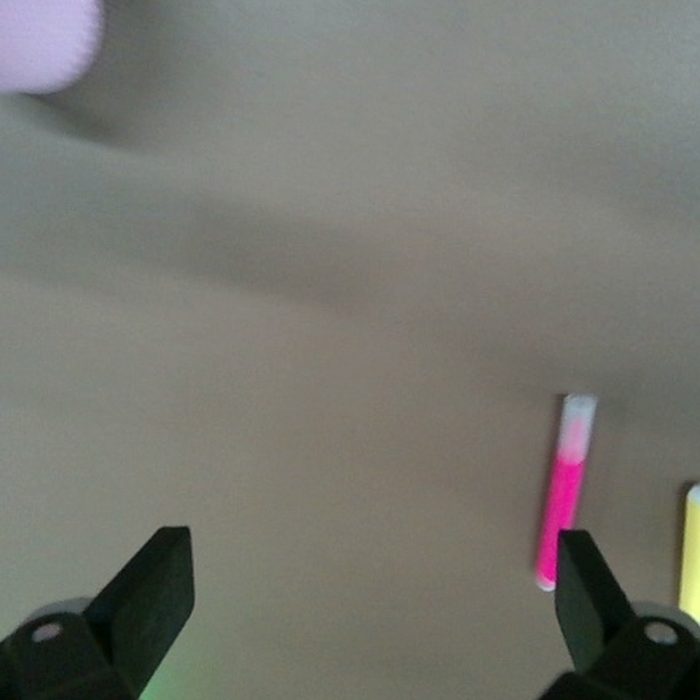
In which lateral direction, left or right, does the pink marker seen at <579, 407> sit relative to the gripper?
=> right
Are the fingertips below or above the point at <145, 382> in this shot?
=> below
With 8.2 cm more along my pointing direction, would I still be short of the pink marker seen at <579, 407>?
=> yep
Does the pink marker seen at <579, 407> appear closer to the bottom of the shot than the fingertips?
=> nope
